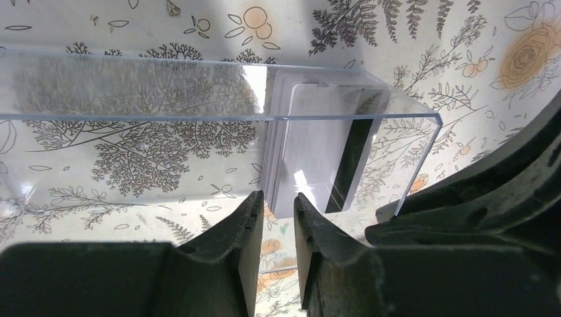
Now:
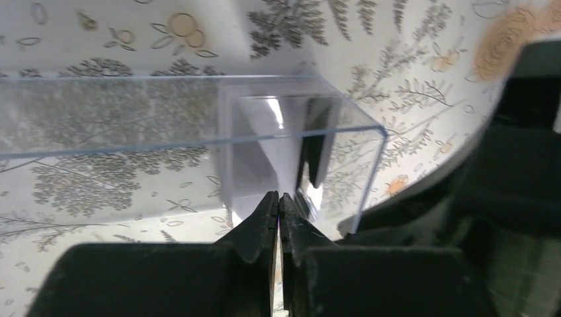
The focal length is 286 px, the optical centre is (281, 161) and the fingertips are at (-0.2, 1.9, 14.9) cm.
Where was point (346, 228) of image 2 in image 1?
[387, 212]
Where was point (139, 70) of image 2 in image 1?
[209, 57]
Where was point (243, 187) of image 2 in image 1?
[284, 175]
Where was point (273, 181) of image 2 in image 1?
[317, 168]
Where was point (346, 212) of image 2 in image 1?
[370, 206]
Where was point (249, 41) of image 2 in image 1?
[310, 37]
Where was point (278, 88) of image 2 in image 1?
[332, 78]
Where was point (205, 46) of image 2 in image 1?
[271, 39]
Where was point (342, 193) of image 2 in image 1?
[368, 188]
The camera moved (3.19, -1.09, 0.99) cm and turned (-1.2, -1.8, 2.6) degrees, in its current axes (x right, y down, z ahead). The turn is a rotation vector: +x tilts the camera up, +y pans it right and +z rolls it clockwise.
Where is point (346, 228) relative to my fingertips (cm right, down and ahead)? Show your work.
Match in image 1: (387, 212)
Lens distortion: small
Corrected for the turn = (387, 212) rotated by (1.2, 1.8, -2.6) degrees = (399, 201)
Parallax in x = 399 - 346 = 53 px
Pixels from centre = 399 - 281 = 118 px
Depth = (focal length * move right - pixels from centre * move ahead) / parallax = (286 * 3.19 - 118 * 0.99) / 53 = (912.34 - 116.82) / 53 = 795.52 / 53 = 15.0 cm
Right of the camera = (x - centre x) * depth / focal length = (346 - 281) * 15.0 / 286 = 3.4 cm
Down from the camera = (y - centre y) * depth / focal length = (228 - 161) * 15.0 / 286 = 3.5 cm
From the fingertips = (right, down, depth) - fingertips = (3.4, 3.5, 15.0) - (-0.2, 1.9, 14.9) = (3.6, 1.6, 0.1) cm
Between the fingers? maybe
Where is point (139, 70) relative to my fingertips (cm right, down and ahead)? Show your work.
Match in image 1: (209, 57)
Lens distortion: small
Corrected for the turn = (209, 57) rotated by (1.2, 1.8, -2.6) degrees = (213, 54)
Parallax in x = 213 - 139 = 74 px
Pixels from centre = 213 - 281 = -68 px
Depth = (focal length * move right - pixels from centre * move ahead) / parallax = (286 * 3.19 - (-68) * 0.99) / 74 = (912.34 - (-67.32)) / 74 = 979.66 / 74 = 13.2 cm
Right of the camera: about -6.7 cm
Down from the camera: about -4.3 cm
From the fingertips = (right, down, depth) - fingertips = (-6.7, -4.3, 13.2) - (-0.2, 1.9, 14.9) = (-6.5, -6.2, -1.7) cm
Between the fingers? no
